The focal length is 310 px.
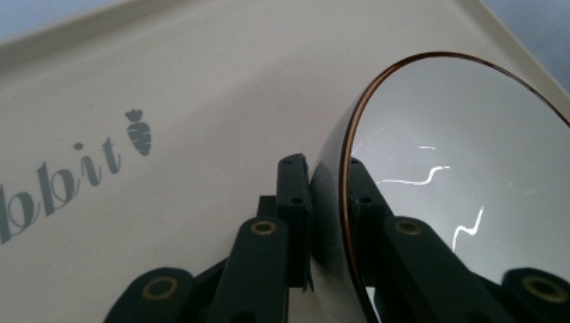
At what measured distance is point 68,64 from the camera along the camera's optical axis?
0.398 feet

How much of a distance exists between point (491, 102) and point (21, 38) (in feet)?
0.542

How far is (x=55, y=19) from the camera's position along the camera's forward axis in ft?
0.422

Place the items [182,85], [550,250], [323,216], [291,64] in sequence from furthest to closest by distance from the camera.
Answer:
[291,64]
[182,85]
[550,250]
[323,216]

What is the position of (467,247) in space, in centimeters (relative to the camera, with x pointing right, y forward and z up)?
(7.5, 12.5, -3.6)

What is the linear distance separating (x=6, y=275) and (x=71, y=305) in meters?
0.021

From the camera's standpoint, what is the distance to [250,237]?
0.067 metres

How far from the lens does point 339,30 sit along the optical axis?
7.15 inches

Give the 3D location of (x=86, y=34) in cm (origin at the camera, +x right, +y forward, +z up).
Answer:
(-8.0, 12.3, 5.1)

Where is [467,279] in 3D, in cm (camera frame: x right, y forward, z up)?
(3.1, 5.1, -2.0)

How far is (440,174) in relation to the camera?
0.132 m

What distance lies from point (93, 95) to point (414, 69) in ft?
0.389

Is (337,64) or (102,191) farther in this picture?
(337,64)

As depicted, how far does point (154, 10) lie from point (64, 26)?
37mm

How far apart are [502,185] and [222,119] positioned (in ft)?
0.383

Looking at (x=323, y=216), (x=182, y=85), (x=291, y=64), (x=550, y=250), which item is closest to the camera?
(x=323, y=216)

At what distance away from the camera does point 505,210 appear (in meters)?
0.115

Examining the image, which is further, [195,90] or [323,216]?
[195,90]

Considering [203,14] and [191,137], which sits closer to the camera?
[191,137]

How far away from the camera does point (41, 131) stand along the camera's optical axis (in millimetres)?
111

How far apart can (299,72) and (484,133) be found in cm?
9.0

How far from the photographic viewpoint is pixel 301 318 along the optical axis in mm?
116

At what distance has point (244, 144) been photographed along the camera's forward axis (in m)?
0.137
